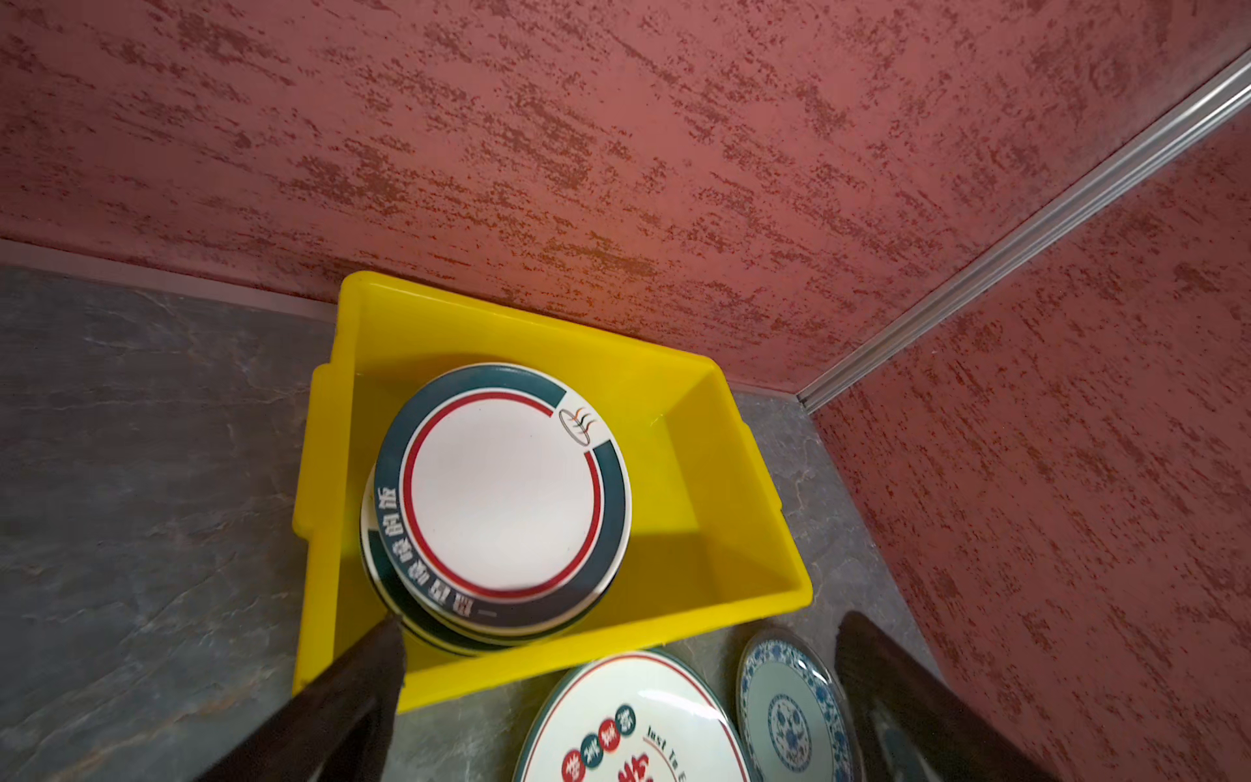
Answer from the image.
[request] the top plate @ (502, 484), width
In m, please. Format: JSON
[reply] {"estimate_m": 0.178}
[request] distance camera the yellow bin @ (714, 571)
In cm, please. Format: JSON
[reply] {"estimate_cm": 44.7}
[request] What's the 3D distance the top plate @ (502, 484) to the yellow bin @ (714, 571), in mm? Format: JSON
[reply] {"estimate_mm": 245}
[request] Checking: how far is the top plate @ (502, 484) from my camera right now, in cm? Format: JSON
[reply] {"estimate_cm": 32.5}
